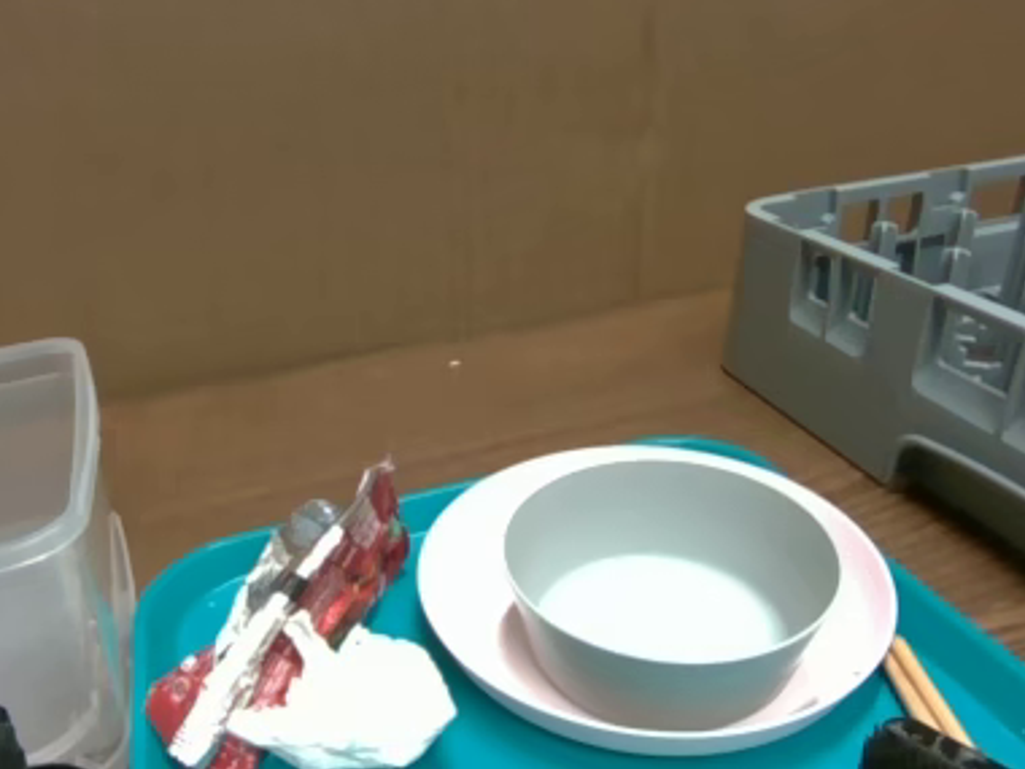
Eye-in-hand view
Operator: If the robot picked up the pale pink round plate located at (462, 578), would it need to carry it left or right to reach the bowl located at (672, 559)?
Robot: Right
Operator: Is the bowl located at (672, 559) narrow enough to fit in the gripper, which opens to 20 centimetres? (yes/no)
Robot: Yes
